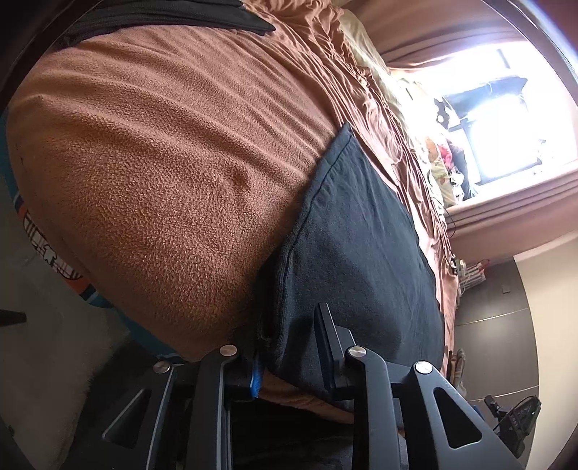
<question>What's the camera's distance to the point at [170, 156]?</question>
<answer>about 3.7 inches</answer>
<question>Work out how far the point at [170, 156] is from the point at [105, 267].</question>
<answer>about 2.5 inches</answer>
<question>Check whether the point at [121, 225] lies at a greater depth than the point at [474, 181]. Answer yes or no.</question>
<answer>no</answer>
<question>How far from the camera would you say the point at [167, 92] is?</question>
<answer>about 3.8 inches</answer>
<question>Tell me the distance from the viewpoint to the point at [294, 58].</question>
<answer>about 11.0 inches</answer>
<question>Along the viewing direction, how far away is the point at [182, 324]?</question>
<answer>about 3.6 inches</answer>
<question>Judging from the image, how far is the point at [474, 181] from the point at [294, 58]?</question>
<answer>about 85.7 inches</answer>
